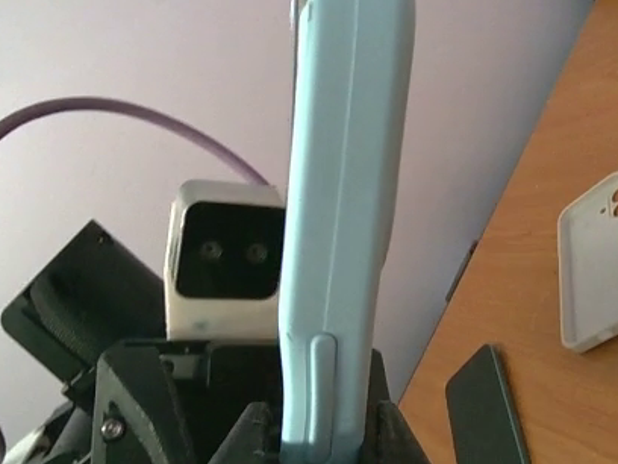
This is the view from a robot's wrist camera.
Out of the case seen at x=343, y=137 and point x=81, y=146, the one further from the camera is point x=81, y=146.
Out of point x=259, y=284 and point x=586, y=317, the one further from the camera is point x=586, y=317.
Out of point x=255, y=304 and point x=300, y=416, the one further from the camera is point x=255, y=304.
Out of point x=388, y=2 and point x=491, y=455, the one further from the camera is point x=491, y=455.
The case seen at x=343, y=137 and point x=300, y=416 sit about 1.4 inches from each other.
